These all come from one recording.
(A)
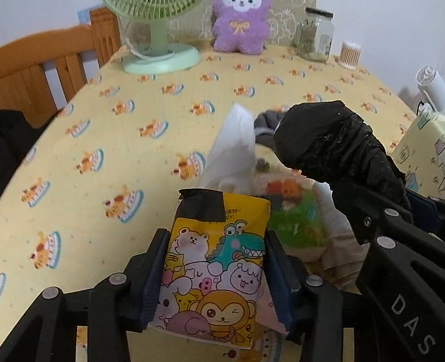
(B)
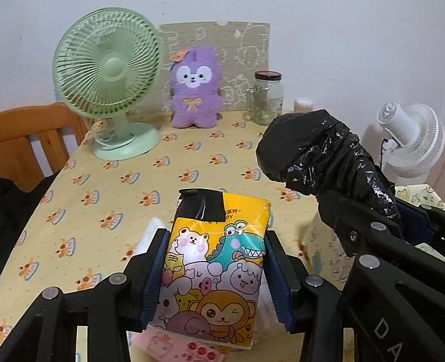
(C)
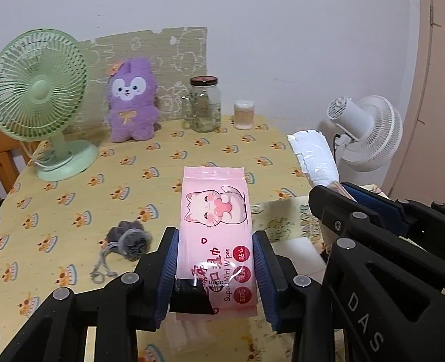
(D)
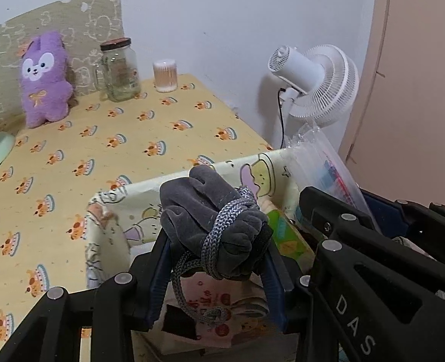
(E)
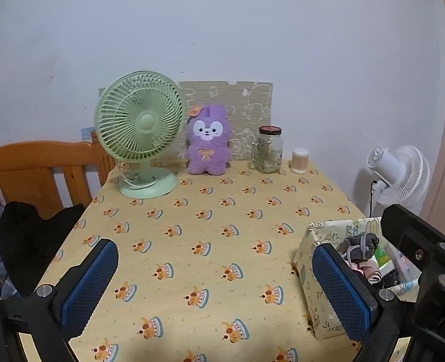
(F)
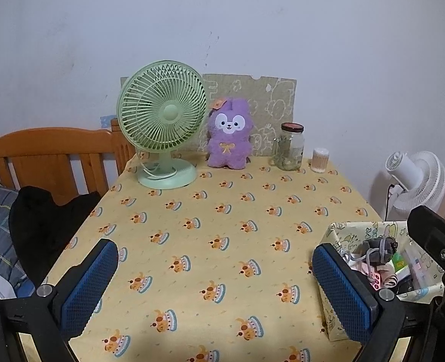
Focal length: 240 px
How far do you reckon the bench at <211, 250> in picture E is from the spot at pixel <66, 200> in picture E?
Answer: 74.0 centimeters
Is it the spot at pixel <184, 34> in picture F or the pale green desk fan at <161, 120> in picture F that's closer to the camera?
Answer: the pale green desk fan at <161, 120> in picture F
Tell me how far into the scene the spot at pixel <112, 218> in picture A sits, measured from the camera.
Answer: 18.8 centimeters
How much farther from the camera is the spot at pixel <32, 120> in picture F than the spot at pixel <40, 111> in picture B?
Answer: 14.8 centimeters
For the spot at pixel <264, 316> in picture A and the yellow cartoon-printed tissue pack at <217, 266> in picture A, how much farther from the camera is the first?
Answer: 3.6 centimeters
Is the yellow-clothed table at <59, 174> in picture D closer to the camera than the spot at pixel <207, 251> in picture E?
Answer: yes
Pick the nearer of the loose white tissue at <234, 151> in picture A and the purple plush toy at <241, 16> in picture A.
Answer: the loose white tissue
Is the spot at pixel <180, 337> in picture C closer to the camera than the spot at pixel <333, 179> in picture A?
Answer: no
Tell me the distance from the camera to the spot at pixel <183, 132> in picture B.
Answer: 58.8 centimeters
